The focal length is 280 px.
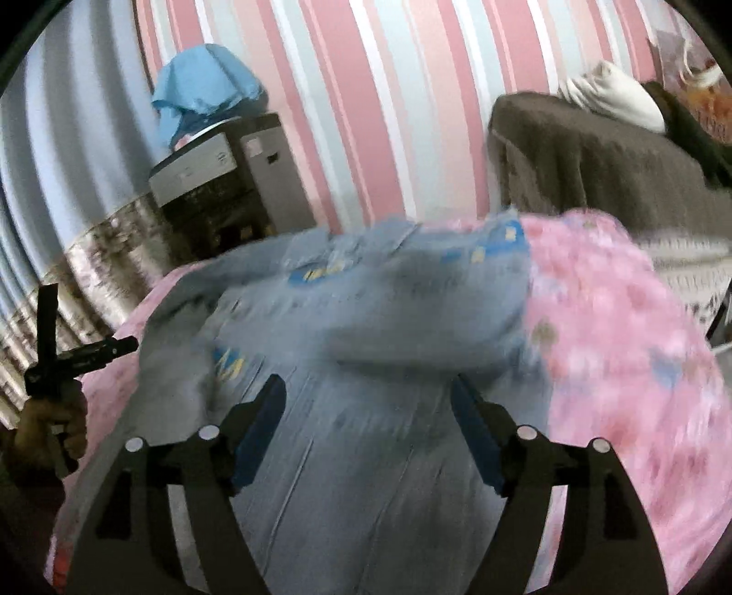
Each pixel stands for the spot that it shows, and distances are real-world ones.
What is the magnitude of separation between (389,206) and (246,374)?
2.617ft

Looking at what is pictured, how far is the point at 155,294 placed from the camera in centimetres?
55.2

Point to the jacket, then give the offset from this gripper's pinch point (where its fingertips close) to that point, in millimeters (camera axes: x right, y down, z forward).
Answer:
(366,389), offset (-1, 32, 82)

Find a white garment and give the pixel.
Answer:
(613, 95)

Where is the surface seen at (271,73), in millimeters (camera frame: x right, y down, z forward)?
(-307, -737, 653)

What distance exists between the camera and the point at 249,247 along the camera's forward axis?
405 millimetres

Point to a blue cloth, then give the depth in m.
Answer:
[206,91], 0.502 m

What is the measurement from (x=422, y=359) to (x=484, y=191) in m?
0.80

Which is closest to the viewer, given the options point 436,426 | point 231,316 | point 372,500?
point 372,500

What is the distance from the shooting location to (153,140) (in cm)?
74.3

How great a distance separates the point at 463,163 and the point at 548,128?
0.45 meters

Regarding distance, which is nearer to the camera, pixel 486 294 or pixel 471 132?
pixel 486 294

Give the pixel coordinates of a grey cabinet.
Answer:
(219, 183)

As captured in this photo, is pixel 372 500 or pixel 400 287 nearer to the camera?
pixel 372 500

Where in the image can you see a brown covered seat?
[595,159]

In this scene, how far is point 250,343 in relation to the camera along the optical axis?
0.29m

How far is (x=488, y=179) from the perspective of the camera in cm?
78.1

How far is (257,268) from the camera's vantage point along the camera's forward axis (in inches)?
15.12

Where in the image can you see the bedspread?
(617, 343)

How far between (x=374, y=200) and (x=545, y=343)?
818 millimetres

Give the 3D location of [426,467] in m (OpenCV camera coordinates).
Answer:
(0.036, 0.101, 0.147)

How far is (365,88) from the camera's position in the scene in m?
0.67

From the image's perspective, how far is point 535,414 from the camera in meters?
0.14
